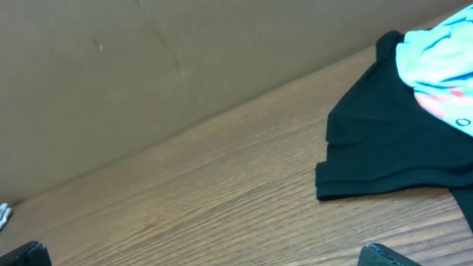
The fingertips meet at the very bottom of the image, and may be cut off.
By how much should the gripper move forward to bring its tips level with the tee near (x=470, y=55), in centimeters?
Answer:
28.9 cm forward.
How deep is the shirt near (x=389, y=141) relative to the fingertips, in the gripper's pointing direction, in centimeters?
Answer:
Around 23.7 cm forward.
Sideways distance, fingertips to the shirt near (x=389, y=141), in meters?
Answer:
Something like 0.191 m right.
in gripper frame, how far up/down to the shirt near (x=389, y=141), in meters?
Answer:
You'd move 0.071 m down.
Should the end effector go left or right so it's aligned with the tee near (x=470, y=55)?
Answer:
I'd say right.
